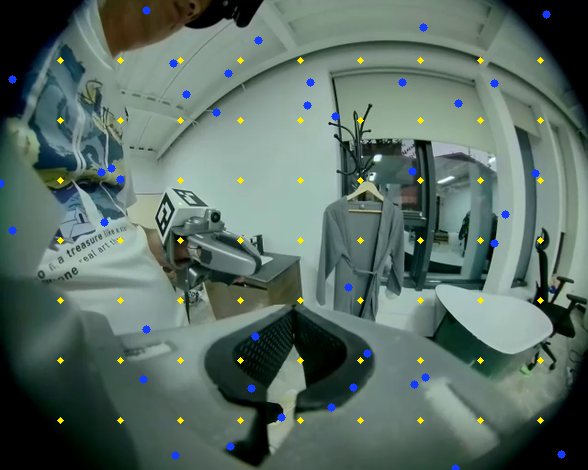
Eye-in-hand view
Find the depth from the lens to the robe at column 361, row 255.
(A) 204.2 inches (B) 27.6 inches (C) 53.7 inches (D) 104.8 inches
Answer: B
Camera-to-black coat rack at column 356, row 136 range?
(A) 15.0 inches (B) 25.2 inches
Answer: B
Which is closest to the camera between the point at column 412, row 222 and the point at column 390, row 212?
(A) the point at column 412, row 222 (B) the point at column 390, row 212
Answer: B
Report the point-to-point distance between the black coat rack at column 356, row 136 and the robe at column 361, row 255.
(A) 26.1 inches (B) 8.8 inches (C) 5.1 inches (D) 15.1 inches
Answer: A
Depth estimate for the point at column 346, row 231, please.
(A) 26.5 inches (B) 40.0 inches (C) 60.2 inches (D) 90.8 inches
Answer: A
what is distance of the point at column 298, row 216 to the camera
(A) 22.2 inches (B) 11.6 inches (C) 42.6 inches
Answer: C
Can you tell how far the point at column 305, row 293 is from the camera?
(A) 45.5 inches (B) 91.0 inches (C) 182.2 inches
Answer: A
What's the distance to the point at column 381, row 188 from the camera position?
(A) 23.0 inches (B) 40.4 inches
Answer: B
